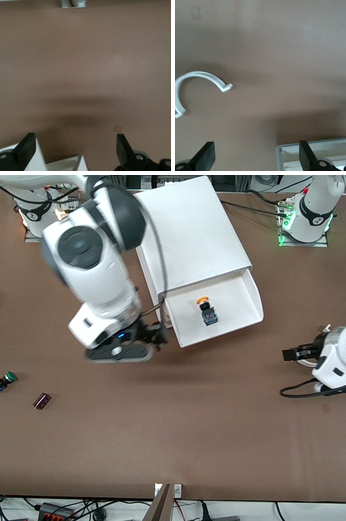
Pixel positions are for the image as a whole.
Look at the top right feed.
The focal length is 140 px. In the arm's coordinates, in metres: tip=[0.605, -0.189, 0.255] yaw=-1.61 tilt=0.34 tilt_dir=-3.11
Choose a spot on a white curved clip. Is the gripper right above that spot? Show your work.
White curved clip: pixel (183, 77)
Spot straight below the gripper: (260, 73)
Gap right in the image: about -0.208 m
Gap up in the image: about -0.001 m
Image right, in the arm's axes = (cos(yaw), sin(yaw)) = (cos(-1.61), sin(-1.61)) = (-0.039, -0.999)
Image up, in the arm's axes = (-sin(yaw), cos(yaw)) = (0.999, -0.039)
Move = gap right * image right + gap up * image up = -0.208 * (-0.039, -0.999) + (-0.001) * (0.999, -0.039) = (0.007, 0.208) m
Target = tip + move = (0.605, -0.189) + (0.007, 0.208) = (0.612, 0.019) m
Length of the move = sqrt(0.007^2 + 0.208^2) = 0.208 m
Lined up (within 0.02 m)? 0.208 >= 0.02, so no
